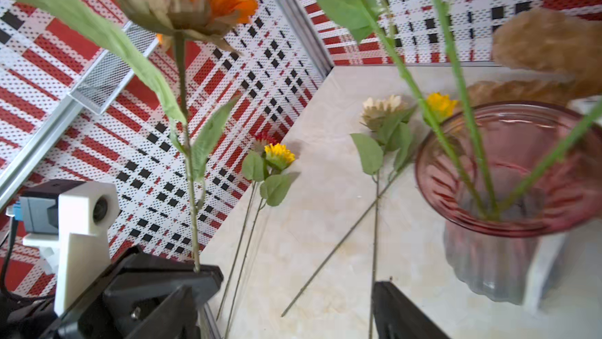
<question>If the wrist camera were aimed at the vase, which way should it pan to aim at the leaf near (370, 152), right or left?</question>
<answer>left</answer>
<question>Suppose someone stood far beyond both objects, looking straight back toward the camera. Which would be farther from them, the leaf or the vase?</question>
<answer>the vase</answer>
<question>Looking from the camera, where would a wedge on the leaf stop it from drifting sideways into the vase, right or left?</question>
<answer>right</answer>
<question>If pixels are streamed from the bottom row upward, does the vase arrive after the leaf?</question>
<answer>no</answer>
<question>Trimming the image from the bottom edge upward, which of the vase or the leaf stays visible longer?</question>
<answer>the leaf</answer>
